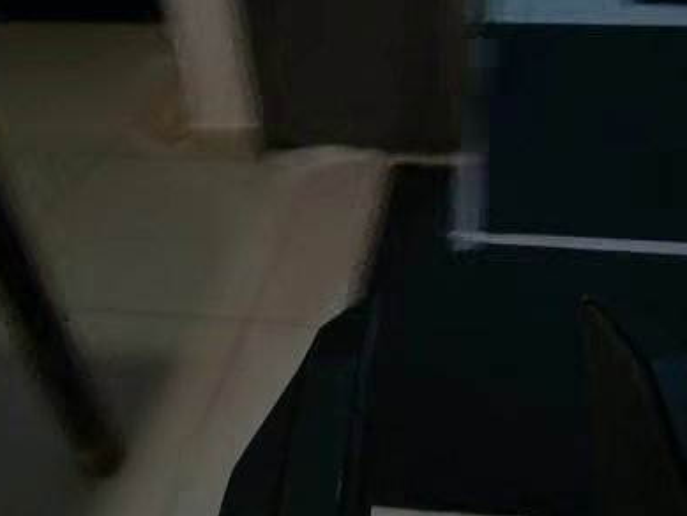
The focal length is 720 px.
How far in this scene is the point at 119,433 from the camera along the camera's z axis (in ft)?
3.401

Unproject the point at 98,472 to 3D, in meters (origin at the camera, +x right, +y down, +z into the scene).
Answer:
(-0.316, 0.279, 0.975)

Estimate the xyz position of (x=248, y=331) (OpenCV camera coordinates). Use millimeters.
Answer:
(-149, 117, 1174)

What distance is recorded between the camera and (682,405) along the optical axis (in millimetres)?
76

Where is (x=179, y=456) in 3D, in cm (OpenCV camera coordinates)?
(-21.7, 26.6, 99.5)

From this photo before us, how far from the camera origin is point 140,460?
39.24 inches

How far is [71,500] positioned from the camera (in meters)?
0.958

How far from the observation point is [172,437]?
1.020 meters

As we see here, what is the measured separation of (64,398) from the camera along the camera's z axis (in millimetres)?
908

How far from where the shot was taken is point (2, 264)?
0.804 m

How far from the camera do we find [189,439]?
101.4 cm

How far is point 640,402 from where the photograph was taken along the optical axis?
0.080 m
